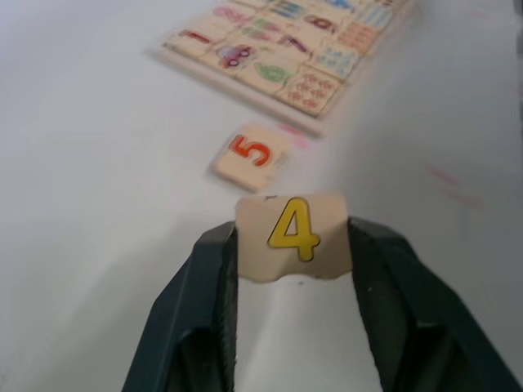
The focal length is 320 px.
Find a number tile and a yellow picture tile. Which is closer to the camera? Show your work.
Number tile: pixel (289, 234), depth ≈ 9.5 cm
Yellow picture tile: pixel (249, 159), depth ≈ 16.2 cm
Comparison: 9.5 < 16.2
Closer: number tile
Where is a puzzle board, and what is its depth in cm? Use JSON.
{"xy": [286, 55], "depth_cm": 21.0}
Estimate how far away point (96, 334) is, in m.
0.116
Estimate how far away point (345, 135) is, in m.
0.182
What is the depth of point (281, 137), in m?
0.176
